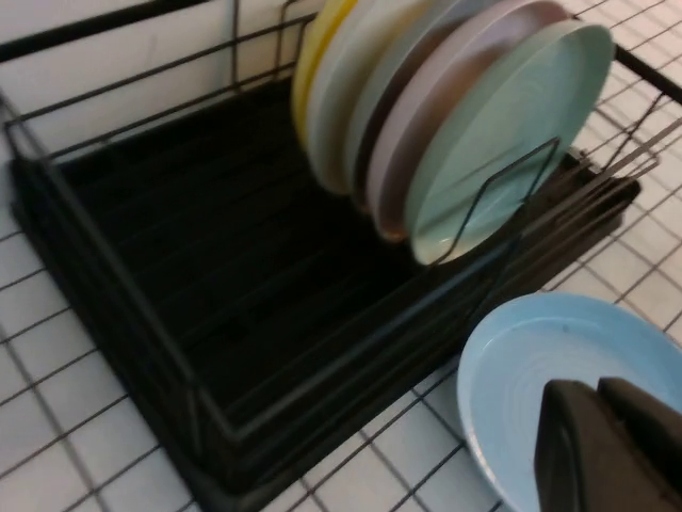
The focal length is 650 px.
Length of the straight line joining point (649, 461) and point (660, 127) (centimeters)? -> approx 68.1 centimeters
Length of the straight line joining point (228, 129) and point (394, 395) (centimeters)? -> approx 28.8 centimeters
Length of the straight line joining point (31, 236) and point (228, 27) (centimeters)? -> approx 21.7 centimeters
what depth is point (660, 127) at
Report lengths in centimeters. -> The camera is 68.2 centimeters from point (660, 127).
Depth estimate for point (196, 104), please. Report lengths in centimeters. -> Approximately 54.7 centimeters.
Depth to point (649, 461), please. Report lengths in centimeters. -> The camera is 8.8 centimeters from point (649, 461).
